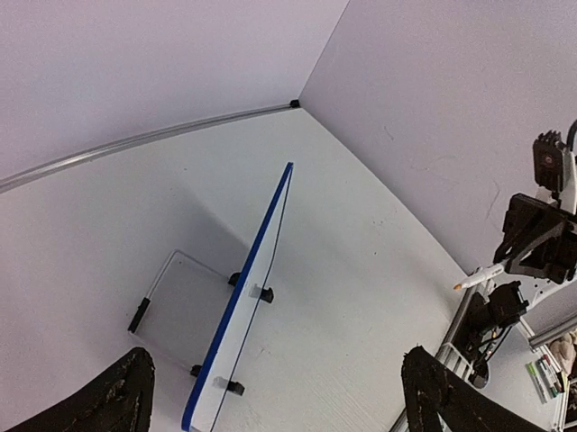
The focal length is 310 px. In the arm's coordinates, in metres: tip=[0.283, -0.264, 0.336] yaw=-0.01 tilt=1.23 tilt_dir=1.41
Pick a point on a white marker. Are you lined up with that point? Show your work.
White marker: at (483, 274)
Going straight down, the gripper lands at: (206, 406)
Offset right in the picture ≈ 0.185 m
Offset up in the picture ≈ 0.078 m
Picture right, in the arm's axes = (cos(yaw), sin(yaw)) = (cos(-0.01), sin(-0.01)) = (1.000, -0.010)
Picture up, in the arm's axes = (-sin(yaw), cos(yaw)) = (0.010, 1.000)
Move = offset right · picture right + offset up · picture up = 0.185 · (1.000, -0.010) + 0.078 · (0.010, 1.000) = (0.186, 0.076) m
New position = tip + move = (0.283, -0.264) + (0.186, 0.076) = (0.469, -0.188) m
Length of the move = √(0.186² + 0.076²) = 0.201 m
Lined up (within 0.02 m)? 0.201 ≥ 0.02, so no
